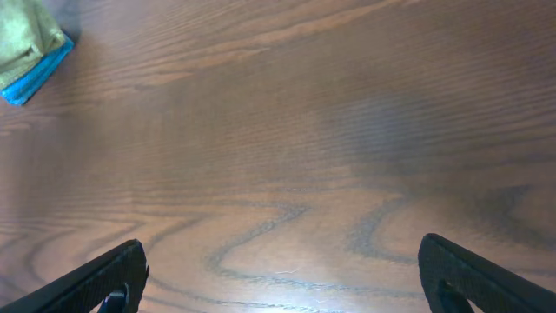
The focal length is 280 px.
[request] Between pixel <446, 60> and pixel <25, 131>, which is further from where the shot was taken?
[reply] pixel <25, 131>
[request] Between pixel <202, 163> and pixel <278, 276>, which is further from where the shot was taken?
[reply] pixel <202, 163>
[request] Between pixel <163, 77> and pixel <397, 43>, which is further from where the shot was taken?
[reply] pixel <163, 77>
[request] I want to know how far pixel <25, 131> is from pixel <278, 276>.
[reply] 0.510 m
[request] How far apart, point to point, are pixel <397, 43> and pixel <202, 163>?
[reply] 0.228 m
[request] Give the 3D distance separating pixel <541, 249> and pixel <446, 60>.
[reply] 0.154 m
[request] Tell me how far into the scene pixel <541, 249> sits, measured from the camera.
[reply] 0.181 m
